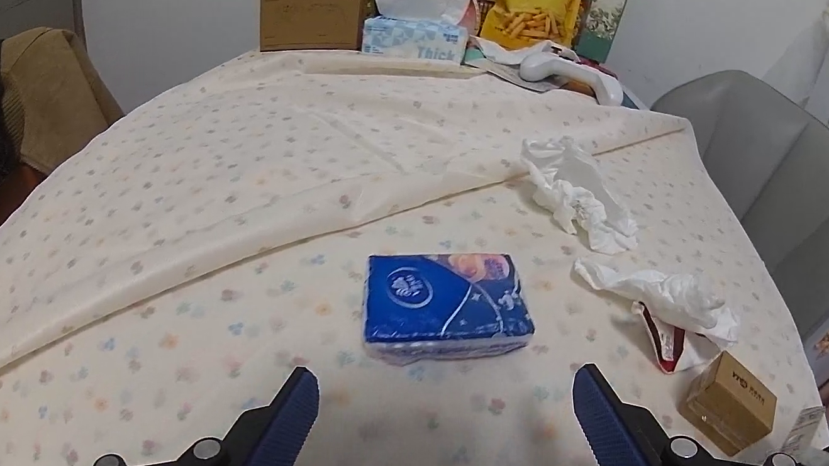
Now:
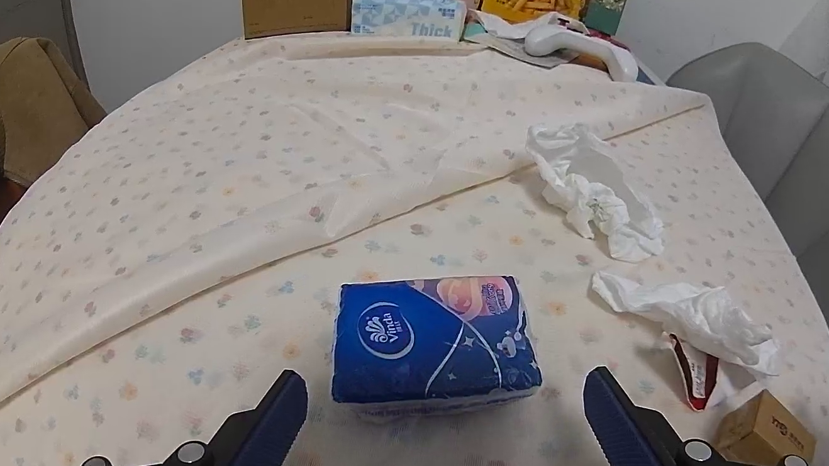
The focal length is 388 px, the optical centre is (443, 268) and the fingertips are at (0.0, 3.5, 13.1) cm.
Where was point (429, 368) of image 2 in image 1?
[445, 315]
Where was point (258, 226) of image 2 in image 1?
[295, 207]
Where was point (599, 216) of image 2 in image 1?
[581, 215]
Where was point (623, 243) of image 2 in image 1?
[601, 237]
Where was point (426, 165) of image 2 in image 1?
[435, 168]
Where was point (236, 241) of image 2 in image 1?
[275, 217]
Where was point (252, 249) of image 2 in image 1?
[290, 224]
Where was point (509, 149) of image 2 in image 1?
[505, 159]
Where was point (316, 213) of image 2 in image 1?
[345, 200]
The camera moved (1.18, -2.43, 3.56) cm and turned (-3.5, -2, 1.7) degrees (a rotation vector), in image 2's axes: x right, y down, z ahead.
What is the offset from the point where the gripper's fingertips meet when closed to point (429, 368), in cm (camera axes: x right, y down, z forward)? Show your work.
In image 1: (445, 315)
Lens distortion: small
Corrected for the turn = (445, 315) rotated by (3.5, 2, -1.7) degrees = (460, 291)
Parallax in y = 291 - 368 = -77 px
Pixels from centre = 291 - 268 = 23 px
Depth = (focal length * move down - pixels from centre * move ahead) / parallax = (388 * (-2.43) - 23 * 3.56) / (-77) = (-942.84 - 81.88) / (-77) = -1024.72 / (-77) = 13.3 cm
Right of the camera = (x - centre x) * depth / focal length = (429 - 443) * 13.3 / 388 = -0.5 cm
Down from the camera = (y - centre y) * depth / focal length = (368 - 268) * 13.3 / 388 = 3.4 cm
Offset = (right, down, depth) - fingertips = (-0.5, 3.4, 13.3) - (0.0, 3.5, 13.1) = (-0.5, -0.1, 0.2) cm
If I closed now, would that point be between the fingertips? yes
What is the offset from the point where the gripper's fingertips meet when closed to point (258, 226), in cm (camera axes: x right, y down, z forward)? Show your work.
In image 1: (295, 207)
Lens distortion: too large to triangulate
Depth by eye: about 17.3 cm
Right of the camera: about -9.0 cm
Down from the camera: about -2.1 cm
Offset = (right, down, depth) - fingertips = (-9.0, -2.1, 17.3) - (0.0, 3.5, 13.1) = (-9.0, -5.6, 4.2) cm
If I closed now, would that point be between the fingertips? no
